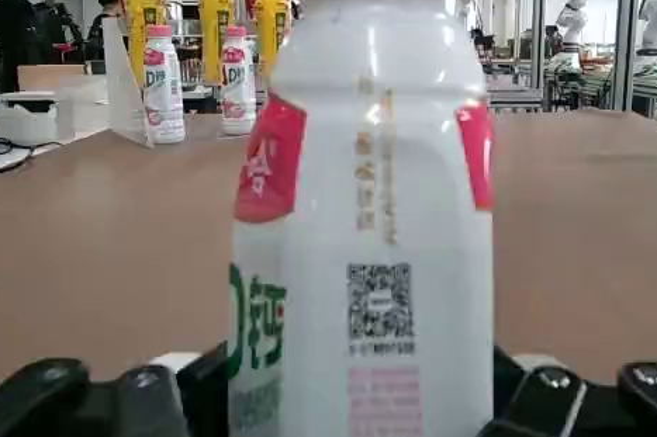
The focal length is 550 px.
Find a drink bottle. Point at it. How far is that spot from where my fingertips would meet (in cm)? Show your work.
Where the fingertips would meet: pixel (370, 316), depth ≈ 15.6 cm
Drink bottle: pixel (362, 259), depth ≈ 9.8 cm
Forward = object depth - fingertip depth = 9.8 - 15.6 = -5.8 cm
Right of the fingertips ≈ 0.2 cm
Down from the fingertips ≈ -2.9 cm
Distance = √(forward² + right² + down²) = √((-5.8)² + 0.2² + (-2.9)²) = 6.5 cm
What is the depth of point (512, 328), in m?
0.335
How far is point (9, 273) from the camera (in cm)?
41.3
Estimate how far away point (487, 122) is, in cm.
11.0
